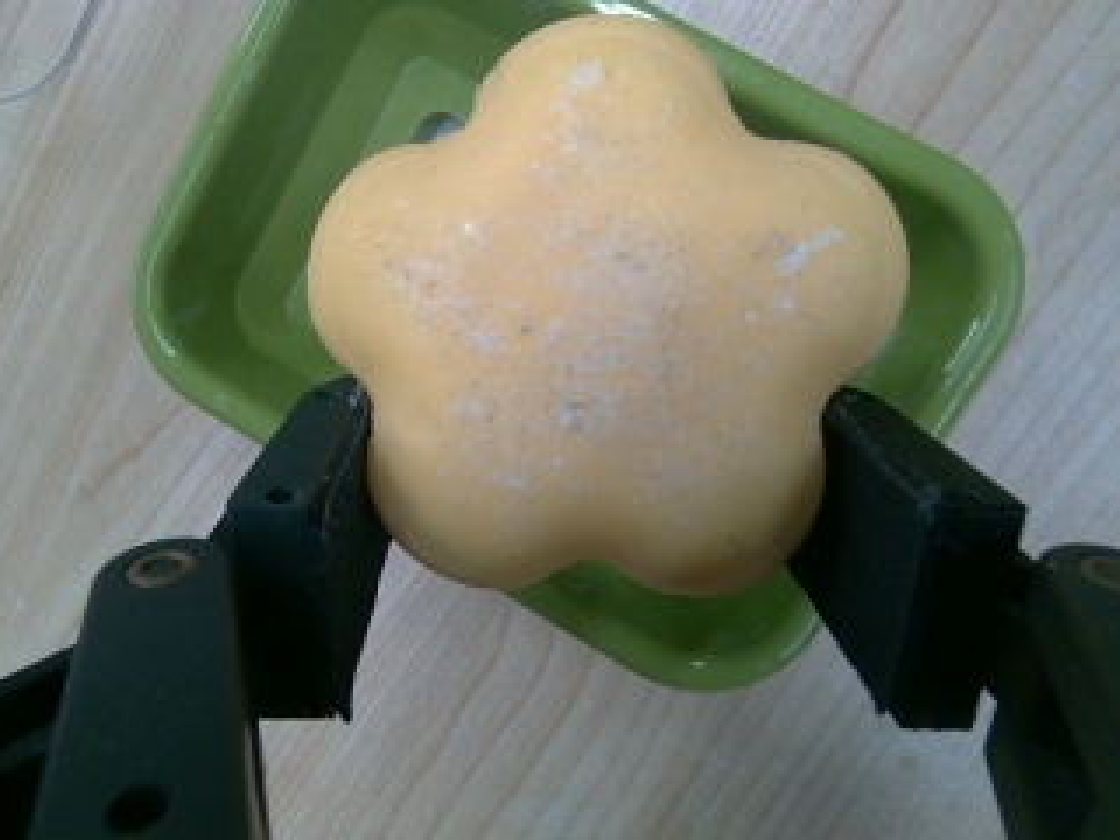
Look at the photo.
Query: Tell me which of the green soap dish and the flower-shaped orange soap is more distant from the lens.
Result: green soap dish
Query: How wide does the flower-shaped orange soap measure? Measure in cm. Digits only.
Result: 5.4
